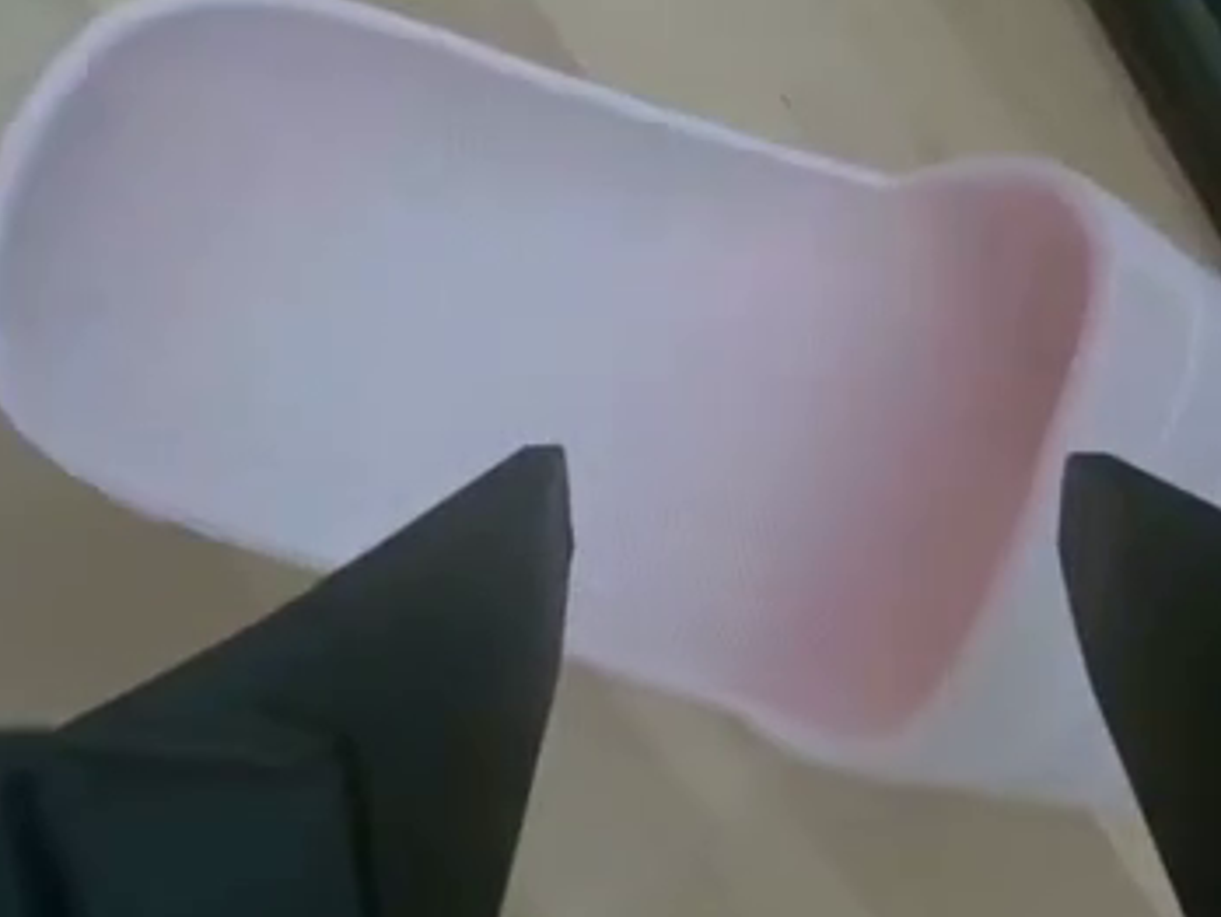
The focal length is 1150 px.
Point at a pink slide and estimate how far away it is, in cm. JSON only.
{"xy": [369, 260], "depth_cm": 16.7}
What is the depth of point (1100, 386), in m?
0.158
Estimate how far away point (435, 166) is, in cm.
17.0
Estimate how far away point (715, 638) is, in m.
0.195
